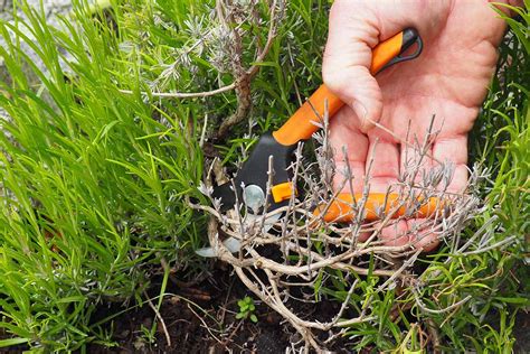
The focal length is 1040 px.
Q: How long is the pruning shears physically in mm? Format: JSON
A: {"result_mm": 190}
